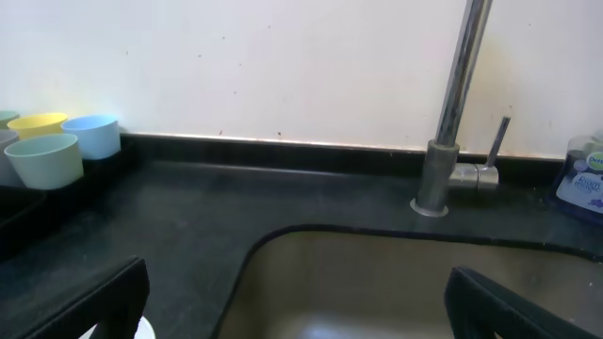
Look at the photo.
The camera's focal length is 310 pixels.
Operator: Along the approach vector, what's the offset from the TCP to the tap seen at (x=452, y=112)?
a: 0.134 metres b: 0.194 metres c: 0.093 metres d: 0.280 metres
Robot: d
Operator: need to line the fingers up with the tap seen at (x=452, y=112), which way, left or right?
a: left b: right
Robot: b
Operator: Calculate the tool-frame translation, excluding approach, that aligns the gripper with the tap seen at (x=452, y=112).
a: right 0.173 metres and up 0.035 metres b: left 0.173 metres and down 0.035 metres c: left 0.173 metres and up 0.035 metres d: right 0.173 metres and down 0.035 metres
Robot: d
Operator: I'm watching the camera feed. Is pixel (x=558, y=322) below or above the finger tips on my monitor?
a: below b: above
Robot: a
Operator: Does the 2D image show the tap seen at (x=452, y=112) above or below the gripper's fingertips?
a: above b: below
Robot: a
